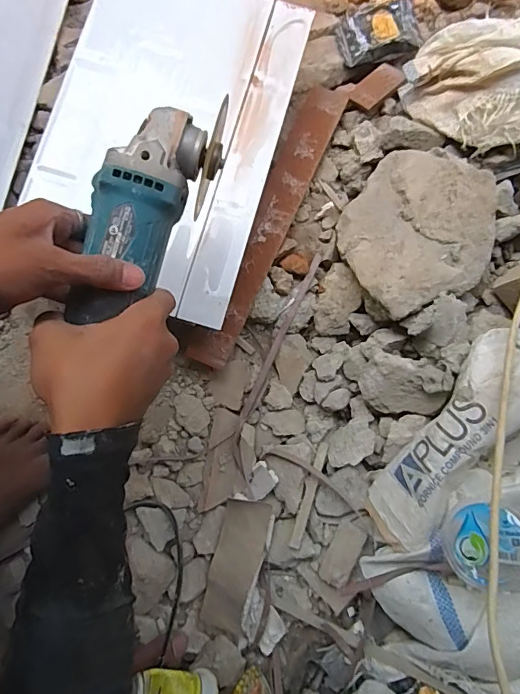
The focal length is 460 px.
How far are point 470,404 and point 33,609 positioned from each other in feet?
1.293

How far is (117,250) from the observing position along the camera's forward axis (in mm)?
345

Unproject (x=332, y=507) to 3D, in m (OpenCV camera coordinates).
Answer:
(0.086, 0.189, 0.537)

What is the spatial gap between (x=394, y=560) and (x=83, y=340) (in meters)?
0.383

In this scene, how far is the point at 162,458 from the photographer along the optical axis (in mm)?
575

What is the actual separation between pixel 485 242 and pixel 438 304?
9.4cm

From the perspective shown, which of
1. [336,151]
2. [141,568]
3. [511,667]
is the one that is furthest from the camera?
[336,151]

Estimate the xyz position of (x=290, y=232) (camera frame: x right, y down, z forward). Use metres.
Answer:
(0.040, -0.149, 0.595)

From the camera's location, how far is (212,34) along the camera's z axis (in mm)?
532

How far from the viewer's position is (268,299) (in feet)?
1.881

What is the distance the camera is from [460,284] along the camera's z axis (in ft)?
1.621

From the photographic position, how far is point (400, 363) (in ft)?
1.608

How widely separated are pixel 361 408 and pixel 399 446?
0.064 m

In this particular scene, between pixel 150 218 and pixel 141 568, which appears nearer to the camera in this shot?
pixel 150 218

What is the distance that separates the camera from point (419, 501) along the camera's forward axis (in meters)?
0.455

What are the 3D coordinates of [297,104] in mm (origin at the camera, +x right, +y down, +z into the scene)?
(51, -327, 617)

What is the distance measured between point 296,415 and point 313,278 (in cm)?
17.5

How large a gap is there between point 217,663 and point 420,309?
466 millimetres

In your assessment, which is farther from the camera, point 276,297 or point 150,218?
point 276,297

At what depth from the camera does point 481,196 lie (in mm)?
499

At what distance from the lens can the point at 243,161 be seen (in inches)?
20.40

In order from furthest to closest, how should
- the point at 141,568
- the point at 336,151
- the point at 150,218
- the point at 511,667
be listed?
the point at 336,151, the point at 141,568, the point at 511,667, the point at 150,218

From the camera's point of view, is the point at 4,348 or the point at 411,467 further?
the point at 4,348
